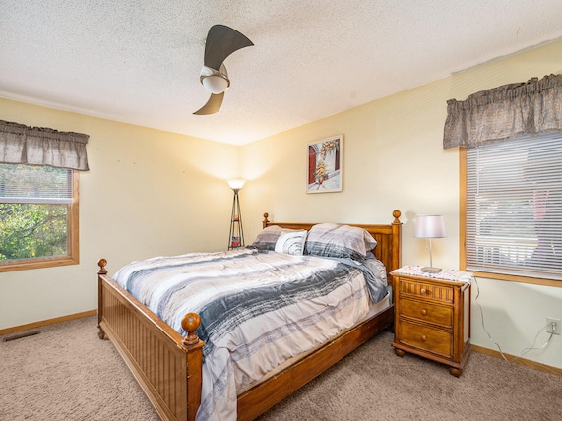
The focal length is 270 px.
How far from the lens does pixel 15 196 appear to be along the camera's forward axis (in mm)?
2896

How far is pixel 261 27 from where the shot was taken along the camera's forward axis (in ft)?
6.08

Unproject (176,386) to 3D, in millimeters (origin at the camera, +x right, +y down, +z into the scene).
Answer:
(-517, 871, 1318)

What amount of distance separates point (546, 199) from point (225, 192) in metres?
4.03

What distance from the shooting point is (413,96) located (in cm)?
273

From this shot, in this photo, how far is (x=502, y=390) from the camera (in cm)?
183

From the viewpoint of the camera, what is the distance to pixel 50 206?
312cm

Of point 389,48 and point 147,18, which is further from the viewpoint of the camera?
point 389,48

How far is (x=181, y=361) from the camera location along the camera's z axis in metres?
1.23

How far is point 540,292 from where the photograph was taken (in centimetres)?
206

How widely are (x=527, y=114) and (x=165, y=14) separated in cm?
272

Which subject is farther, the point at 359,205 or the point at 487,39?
the point at 359,205

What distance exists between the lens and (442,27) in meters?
1.85

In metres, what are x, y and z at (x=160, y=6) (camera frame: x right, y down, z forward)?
(-0.75, -1.28, 1.67)

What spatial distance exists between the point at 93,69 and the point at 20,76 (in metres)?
0.76

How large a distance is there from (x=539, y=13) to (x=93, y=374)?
407 centimetres

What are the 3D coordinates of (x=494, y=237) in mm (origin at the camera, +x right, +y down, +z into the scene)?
(1841, 233, 2277)

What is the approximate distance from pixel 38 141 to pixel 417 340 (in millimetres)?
4304

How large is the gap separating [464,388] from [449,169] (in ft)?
5.83

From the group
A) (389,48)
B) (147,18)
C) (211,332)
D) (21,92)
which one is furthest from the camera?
(21,92)

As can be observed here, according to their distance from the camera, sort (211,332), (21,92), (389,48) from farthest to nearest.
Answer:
(21,92) → (389,48) → (211,332)

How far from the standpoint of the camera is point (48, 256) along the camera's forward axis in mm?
3123

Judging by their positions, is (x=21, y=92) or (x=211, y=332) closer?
(x=211, y=332)
